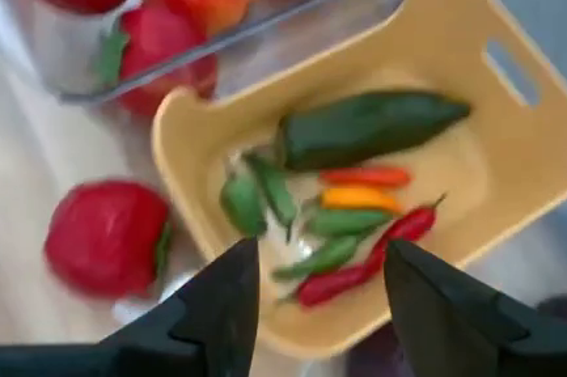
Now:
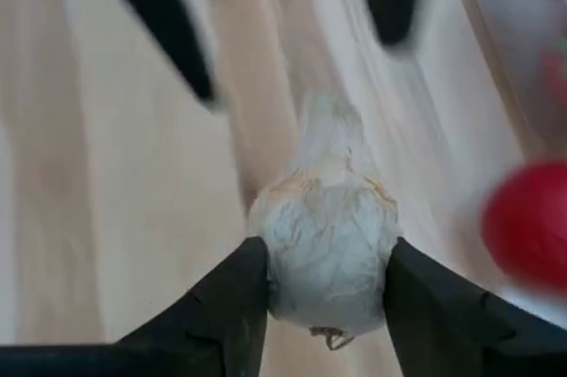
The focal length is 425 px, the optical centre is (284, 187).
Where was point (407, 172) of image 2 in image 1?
[19, 221]
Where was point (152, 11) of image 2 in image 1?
moved
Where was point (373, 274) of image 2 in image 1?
moved
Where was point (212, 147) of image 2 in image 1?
out of view
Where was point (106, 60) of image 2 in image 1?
out of view
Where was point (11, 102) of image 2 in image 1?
out of view
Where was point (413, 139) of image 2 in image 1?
[22, 187]
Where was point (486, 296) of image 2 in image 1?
on the gripper
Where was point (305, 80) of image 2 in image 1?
out of view
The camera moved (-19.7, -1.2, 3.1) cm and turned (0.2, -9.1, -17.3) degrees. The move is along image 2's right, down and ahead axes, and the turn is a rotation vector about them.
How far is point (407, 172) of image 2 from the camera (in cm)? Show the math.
Same point in image 1: (19, 221)
Lens distortion: small
With the camera's turn undone = (19, 221) rotated by (-0.2, 9.1, 17.3) degrees = (106, 155)
Shift in x = 106 − 407 = -301 px
Pixels from centre = 106 − 284 = -178 px
Depth = (focal length × move right − pixels from centre × move ahead) / shift = (425 × (-19.7) − (-178) × 3.1) / (-301) = (-8372.5 − (-551.8)) / (-301) = -7820.7 / (-301) = 26.0 cm
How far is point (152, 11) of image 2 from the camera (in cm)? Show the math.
Same point in image 1: it moved, so can't triangulate
Depth ≈ 7.4 cm
